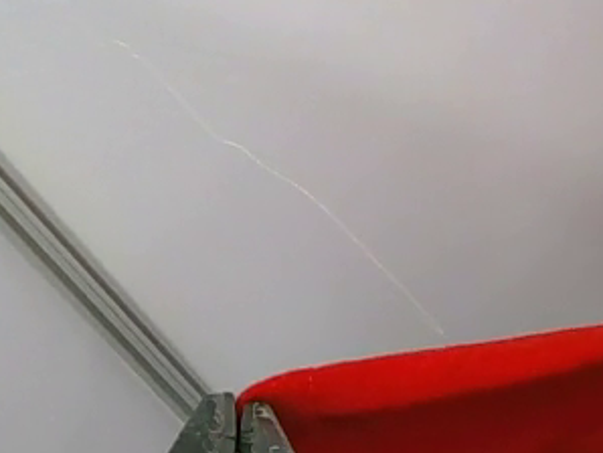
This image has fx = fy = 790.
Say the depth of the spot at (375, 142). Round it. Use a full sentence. The spot at (375, 142) has a depth from the camera of 59 cm.
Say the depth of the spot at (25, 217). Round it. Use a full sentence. The spot at (25, 217) has a depth from the camera of 61 cm.
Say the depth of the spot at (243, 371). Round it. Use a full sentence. The spot at (243, 371) has a depth from the camera of 73 cm.
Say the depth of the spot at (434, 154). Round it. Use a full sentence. The spot at (434, 154) has a depth from the camera of 60 cm.
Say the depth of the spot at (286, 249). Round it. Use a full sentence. The spot at (286, 249) has a depth from the camera of 65 cm.
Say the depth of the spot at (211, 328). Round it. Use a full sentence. The spot at (211, 328) has a depth from the camera of 70 cm.
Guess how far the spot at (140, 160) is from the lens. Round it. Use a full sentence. In camera coordinates, the spot at (140, 160) has a depth of 60 cm.
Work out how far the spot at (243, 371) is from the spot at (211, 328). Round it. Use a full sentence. The actual distance between the spot at (243, 371) and the spot at (211, 328) is close to 6 cm.
